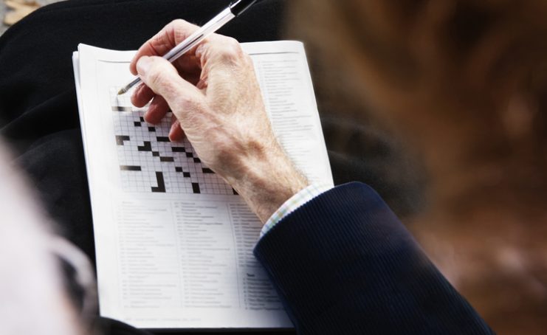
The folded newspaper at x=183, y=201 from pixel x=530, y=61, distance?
About 38.4 cm
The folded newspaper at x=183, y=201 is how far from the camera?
About 96.8 cm
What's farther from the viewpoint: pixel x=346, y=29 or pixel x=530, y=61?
Pixel x=346, y=29
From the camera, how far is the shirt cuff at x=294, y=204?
About 93.2 cm
